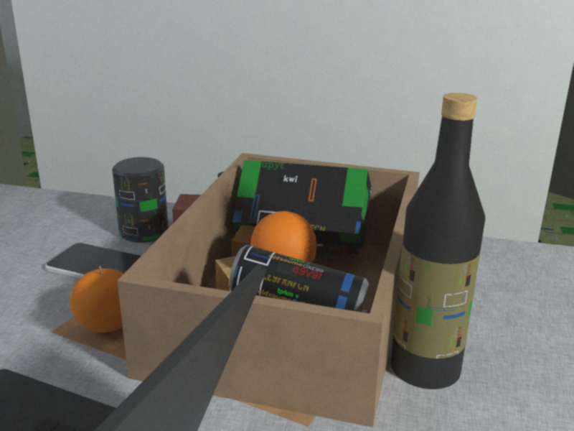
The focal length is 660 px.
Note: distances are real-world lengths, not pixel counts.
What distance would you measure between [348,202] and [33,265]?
0.44 m

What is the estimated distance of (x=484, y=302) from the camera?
841 mm

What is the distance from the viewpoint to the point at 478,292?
2.835 ft

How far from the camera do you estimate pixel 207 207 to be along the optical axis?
830 mm

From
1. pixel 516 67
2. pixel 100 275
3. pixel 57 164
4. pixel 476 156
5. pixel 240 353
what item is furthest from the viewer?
pixel 57 164

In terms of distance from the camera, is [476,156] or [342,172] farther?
[476,156]

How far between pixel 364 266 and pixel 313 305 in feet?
1.02

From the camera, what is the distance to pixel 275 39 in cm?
128.8

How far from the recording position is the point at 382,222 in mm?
951

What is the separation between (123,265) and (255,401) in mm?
323

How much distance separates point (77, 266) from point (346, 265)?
366 mm

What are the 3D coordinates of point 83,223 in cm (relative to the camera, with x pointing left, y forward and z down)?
(31.8, 103.2, 1.2)

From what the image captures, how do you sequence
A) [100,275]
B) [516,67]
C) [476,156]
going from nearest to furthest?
[100,275]
[516,67]
[476,156]

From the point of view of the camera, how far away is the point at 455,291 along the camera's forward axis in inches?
25.19

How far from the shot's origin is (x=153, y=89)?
4.561 ft

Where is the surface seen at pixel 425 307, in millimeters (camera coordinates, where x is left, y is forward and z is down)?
(-137, 651, 90)

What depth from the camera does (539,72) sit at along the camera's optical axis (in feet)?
3.96

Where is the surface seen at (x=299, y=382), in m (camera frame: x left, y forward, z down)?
(-0.012, 0.640, 0.162)

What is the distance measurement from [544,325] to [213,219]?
43.0cm

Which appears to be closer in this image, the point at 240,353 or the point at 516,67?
the point at 240,353

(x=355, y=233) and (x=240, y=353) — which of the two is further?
(x=355, y=233)

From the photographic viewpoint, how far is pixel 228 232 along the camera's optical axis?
0.92m

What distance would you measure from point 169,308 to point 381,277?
21.1 cm
